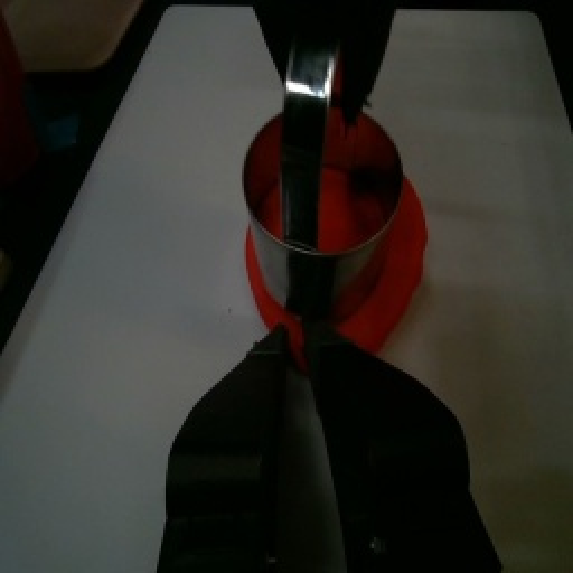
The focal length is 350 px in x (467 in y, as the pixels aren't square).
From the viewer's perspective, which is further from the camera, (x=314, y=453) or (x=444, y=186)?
(x=444, y=186)

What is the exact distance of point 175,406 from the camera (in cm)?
14.4

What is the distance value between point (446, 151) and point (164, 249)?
6.10 inches

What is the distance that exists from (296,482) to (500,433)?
7.7 cm

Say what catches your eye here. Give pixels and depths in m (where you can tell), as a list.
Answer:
- round metal cutter (325, 269)
- white cutting board (135, 202): 0.191 m
- flat red dough ring (399, 251)

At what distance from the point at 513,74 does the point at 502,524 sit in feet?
0.63

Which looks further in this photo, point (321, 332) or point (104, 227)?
point (104, 227)

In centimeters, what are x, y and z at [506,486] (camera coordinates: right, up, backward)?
(7.8, -5.3, -12.2)

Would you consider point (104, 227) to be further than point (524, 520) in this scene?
Yes

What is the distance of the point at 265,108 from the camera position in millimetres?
213

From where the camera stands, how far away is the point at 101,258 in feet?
0.58

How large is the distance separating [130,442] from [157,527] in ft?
0.09

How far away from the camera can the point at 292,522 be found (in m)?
0.12

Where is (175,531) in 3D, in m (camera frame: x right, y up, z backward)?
(-0.022, -0.036, -0.069)

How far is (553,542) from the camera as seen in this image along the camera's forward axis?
115 mm

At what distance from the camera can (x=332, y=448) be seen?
114mm

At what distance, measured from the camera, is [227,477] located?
0.230 ft

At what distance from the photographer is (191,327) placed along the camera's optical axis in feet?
0.52
